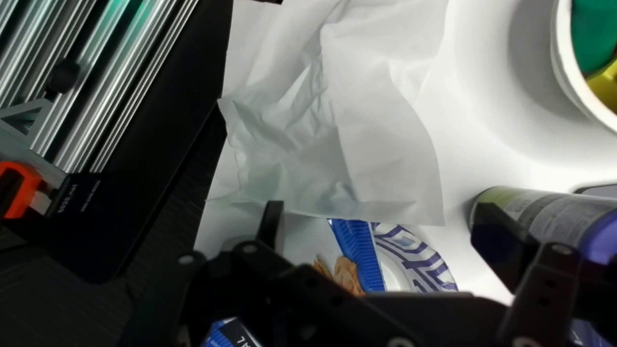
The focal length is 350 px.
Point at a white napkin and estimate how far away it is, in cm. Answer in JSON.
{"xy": [330, 142], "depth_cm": 22.1}
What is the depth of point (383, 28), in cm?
24.9
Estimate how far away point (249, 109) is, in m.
0.25
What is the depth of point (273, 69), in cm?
27.4
